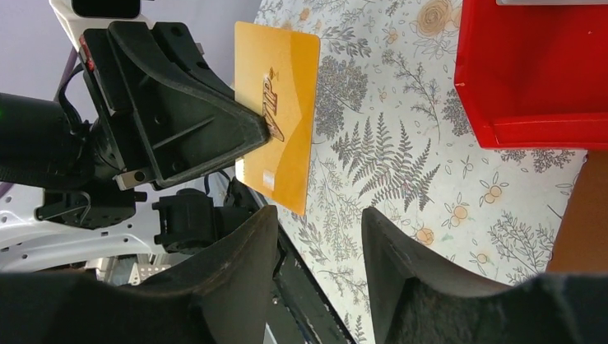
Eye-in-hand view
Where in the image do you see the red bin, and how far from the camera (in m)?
(x=560, y=75), 0.259 metres

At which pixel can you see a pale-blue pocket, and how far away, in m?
I can't tell, because I don't see any pale-blue pocket.

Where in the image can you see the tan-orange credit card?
(x=278, y=112)

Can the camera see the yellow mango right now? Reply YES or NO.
NO.

